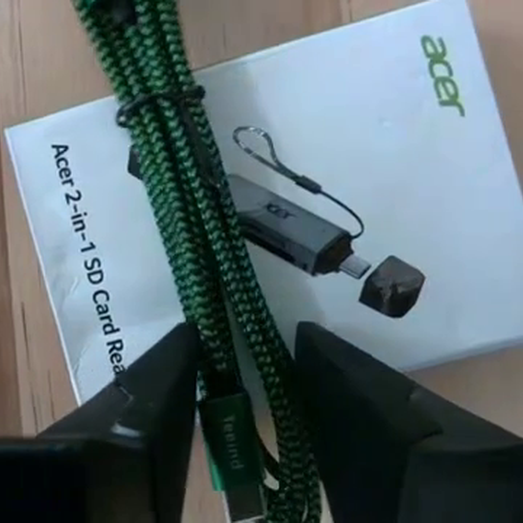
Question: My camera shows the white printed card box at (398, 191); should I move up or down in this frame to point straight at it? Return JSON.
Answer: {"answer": "up"}

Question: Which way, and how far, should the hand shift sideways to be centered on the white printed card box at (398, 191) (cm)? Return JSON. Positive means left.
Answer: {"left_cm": -3.3}

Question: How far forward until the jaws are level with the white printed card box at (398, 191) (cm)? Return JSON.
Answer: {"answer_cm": 1.3}

